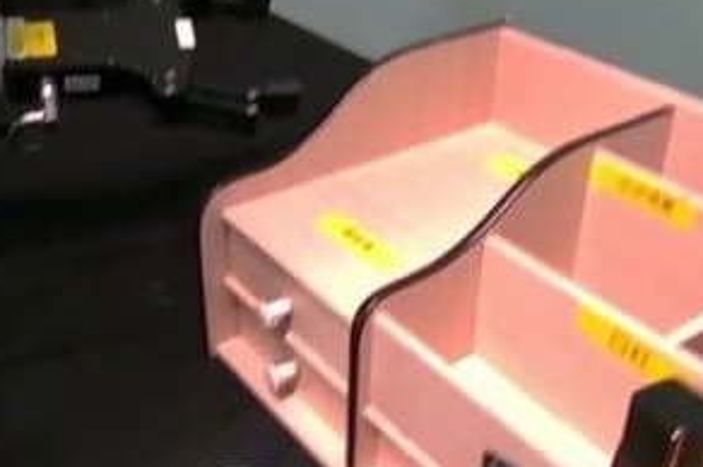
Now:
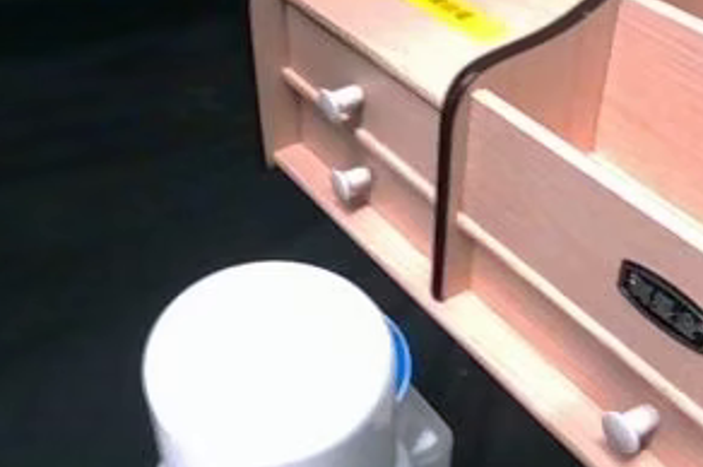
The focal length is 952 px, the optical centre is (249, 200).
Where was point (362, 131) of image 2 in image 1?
[290, 335]
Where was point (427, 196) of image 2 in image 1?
[341, 391]
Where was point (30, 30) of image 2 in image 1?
[2, 225]
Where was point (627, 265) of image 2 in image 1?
[487, 454]
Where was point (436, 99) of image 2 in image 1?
[348, 319]
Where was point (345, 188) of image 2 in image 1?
[275, 380]
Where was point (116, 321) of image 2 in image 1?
out of view
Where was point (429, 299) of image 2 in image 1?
out of view
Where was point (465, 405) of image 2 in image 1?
out of view
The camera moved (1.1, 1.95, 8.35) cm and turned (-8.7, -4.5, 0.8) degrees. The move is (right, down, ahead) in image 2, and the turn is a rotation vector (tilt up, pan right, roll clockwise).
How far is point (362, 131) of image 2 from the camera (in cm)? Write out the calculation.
Same point in image 1: (290, 335)
Lens distortion: small
With the camera's turn undone = (290, 335) rotated by (8.7, 4.5, -0.8) degrees = (366, 189)
Shift in y = 189 − 131 = 58 px
Pixels from centre = 189 − 200 = -11 px
Depth = (focal length × move down − pixels from centre × move ahead) / shift = (952 × 1.95 − (-11) × 8.35) / 58 = (1856.4 − (-91.85)) / 58 = 1948.25 / 58 = 33.6 cm
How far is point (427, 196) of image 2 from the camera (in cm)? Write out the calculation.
Same point in image 1: (341, 391)
Lens distortion: small
With the camera's turn undone = (341, 391) rotated by (8.7, 4.5, -0.8) degrees = (417, 243)
Shift in y = 243 − 196 = 47 px
Pixels from centre = 243 − 200 = 43 px
Depth = (focal length × move down − pixels from centre × move ahead) / shift = (952 × 1.95 − 43 × 8.35) / 47 = (1856.4 − 359.05) / 47 = 1497.35 / 47 = 31.9 cm
